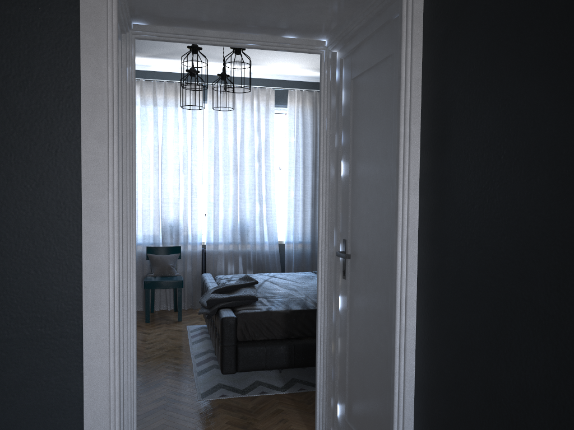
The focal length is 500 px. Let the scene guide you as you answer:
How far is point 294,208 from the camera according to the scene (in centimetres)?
638

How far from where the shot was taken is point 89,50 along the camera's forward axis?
4.95ft

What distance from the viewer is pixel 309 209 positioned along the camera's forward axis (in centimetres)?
645

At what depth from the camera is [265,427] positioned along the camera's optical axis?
3.00m

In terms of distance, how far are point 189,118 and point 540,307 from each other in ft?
17.7

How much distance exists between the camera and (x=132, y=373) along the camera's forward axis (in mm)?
2522

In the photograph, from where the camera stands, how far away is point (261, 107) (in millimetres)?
6282

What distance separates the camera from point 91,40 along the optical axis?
59.4 inches

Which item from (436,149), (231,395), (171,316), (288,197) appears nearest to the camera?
(436,149)

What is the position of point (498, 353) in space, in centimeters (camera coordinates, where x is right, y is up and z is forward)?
(58, -36, 136)

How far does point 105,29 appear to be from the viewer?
1.52 meters

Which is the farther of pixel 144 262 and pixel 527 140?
pixel 144 262

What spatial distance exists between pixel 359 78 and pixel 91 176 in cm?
142

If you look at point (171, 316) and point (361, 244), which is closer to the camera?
point (361, 244)

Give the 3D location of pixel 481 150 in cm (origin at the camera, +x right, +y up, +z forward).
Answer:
(56, 21, 143)

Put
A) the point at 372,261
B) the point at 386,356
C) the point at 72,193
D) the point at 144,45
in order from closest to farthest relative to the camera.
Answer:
the point at 72,193 < the point at 386,356 < the point at 372,261 < the point at 144,45

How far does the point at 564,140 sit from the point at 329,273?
5.56ft

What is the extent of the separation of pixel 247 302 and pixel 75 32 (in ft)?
8.38

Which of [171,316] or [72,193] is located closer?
[72,193]

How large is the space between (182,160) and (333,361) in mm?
3962

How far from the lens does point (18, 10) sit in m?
1.49

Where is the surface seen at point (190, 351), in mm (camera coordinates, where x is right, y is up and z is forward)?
(-860, -1155, 4445)

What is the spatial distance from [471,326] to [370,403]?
3.23 ft
